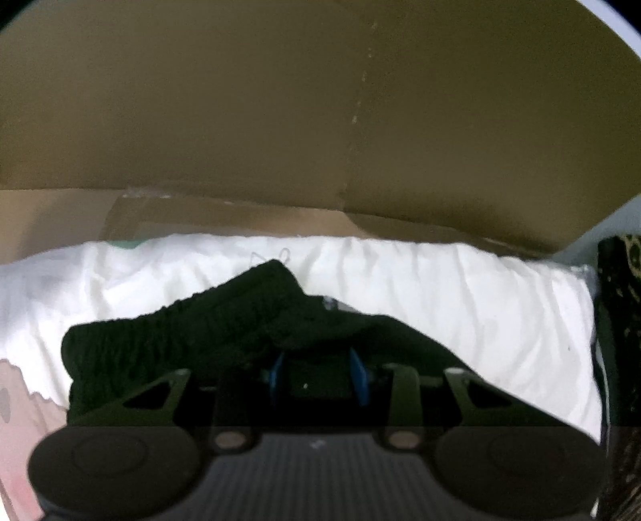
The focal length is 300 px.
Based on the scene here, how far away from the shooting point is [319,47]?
0.120 meters

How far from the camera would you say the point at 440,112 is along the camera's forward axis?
14.3cm

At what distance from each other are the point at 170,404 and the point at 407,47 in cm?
18.7

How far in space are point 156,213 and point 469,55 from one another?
25.7cm

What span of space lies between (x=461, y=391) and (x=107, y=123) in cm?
28.3

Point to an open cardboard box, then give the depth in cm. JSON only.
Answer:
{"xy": [281, 120], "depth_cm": 16.8}

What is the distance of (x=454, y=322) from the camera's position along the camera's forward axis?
0.176m

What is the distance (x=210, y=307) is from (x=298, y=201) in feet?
0.408

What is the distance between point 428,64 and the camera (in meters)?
0.117

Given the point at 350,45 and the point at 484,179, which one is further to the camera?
the point at 484,179

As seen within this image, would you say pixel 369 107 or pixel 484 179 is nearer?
pixel 369 107

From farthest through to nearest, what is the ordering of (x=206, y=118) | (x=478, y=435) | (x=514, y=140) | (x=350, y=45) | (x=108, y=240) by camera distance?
1. (x=108, y=240)
2. (x=206, y=118)
3. (x=514, y=140)
4. (x=350, y=45)
5. (x=478, y=435)

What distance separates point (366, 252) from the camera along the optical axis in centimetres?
19.6

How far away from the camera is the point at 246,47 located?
0.123 m

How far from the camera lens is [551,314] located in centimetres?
18.0

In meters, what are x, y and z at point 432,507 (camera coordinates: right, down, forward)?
(0.020, 0.041, 0.036)

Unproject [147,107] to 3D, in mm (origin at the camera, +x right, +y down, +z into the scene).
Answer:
(-125, -125, 157)

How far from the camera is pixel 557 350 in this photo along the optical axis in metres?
0.168

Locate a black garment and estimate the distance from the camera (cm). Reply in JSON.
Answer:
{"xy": [180, 341], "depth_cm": 12.5}
